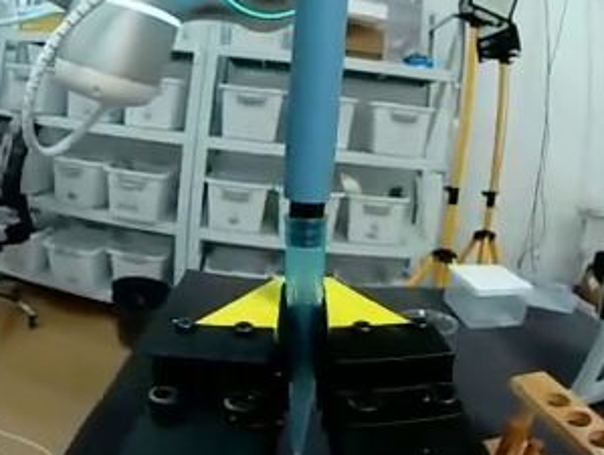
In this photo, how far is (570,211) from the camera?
2.510 metres

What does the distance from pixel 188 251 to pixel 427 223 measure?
1255 mm

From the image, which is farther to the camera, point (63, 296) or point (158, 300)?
point (63, 296)

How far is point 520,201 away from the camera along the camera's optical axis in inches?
96.70

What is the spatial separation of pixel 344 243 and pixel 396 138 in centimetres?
53.6

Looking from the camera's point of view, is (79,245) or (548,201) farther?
(548,201)

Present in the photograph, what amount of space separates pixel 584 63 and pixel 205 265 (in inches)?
108.22

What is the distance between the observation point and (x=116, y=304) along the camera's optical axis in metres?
1.732

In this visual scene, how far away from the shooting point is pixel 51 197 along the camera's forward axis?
6.215ft

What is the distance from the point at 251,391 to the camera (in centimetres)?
8.6

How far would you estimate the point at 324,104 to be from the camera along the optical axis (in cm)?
8.4

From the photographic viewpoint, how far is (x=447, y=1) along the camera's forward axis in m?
2.206

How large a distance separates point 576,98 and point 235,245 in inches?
94.34

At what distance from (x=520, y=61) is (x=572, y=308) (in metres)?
2.254

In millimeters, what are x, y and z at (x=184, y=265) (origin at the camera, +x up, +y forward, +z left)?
(-195, 1966, 547)

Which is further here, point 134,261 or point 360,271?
point 360,271

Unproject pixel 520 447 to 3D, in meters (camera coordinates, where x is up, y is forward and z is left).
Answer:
(-0.181, 0.267, -0.161)

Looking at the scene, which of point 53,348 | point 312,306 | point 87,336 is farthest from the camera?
point 87,336

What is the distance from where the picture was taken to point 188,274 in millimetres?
737

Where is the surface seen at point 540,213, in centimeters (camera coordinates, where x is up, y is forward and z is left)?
(2.0, 249.6, -155.3)

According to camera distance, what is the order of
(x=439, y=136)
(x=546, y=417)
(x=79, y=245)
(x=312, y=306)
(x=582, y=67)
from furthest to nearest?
(x=582, y=67)
(x=439, y=136)
(x=79, y=245)
(x=546, y=417)
(x=312, y=306)

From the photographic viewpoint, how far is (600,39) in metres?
2.290

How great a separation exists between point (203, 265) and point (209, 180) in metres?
0.453
